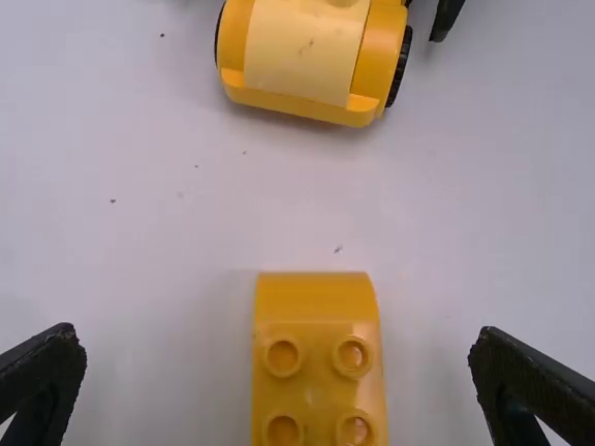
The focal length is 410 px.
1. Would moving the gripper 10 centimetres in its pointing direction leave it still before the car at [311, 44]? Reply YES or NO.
NO
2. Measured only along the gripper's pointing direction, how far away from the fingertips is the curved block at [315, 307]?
~1.0 centimetres
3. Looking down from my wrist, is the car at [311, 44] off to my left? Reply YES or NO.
NO
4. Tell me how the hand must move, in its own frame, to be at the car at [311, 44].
right by 1.0 centimetres / up by 6.2 centimetres / forward by 5.3 centimetres
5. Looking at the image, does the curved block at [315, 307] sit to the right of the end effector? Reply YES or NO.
YES
